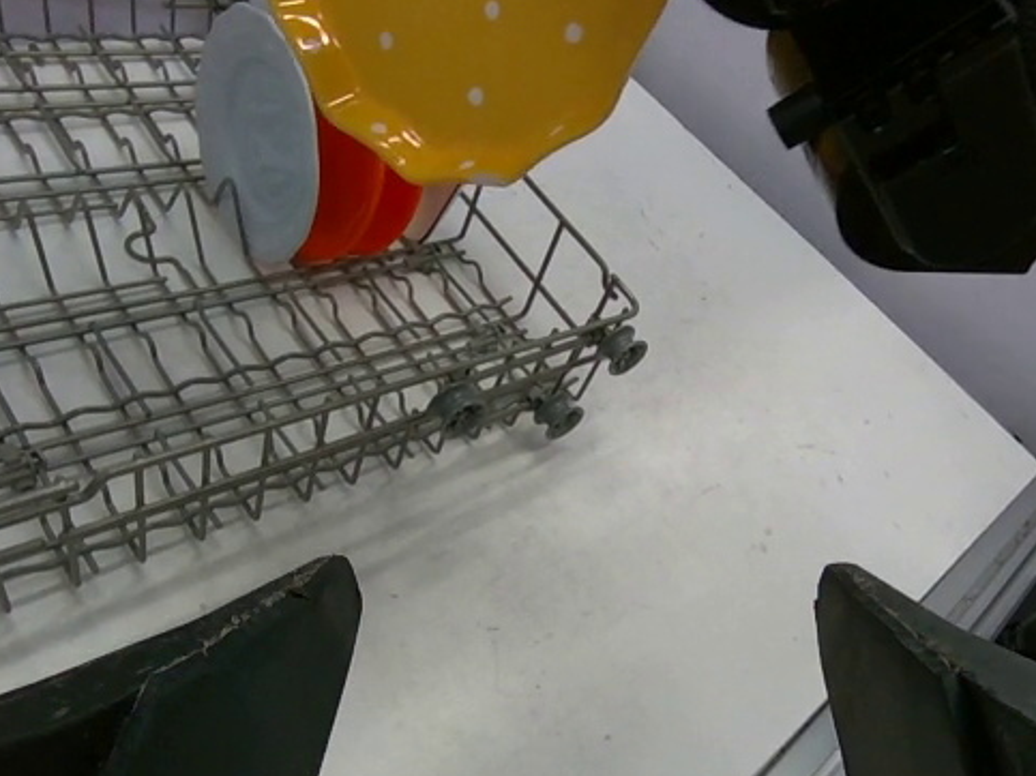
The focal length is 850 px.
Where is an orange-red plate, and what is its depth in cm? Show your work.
Location: (361, 178)
Opposite edges: (321, 191), (380, 201)
Apparent size = √((380 - 321)² + (201 - 191)²) = 60 px
Actual size ≈ 3.8 cm
Depth = focal length · actual size / apparent size = 850 · 3.8 / 60 = 53.8 cm
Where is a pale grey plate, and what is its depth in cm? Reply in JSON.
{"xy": [260, 125], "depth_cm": 50.4}
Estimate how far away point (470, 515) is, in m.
0.509
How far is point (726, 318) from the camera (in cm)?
72.3
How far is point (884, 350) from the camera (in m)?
0.789
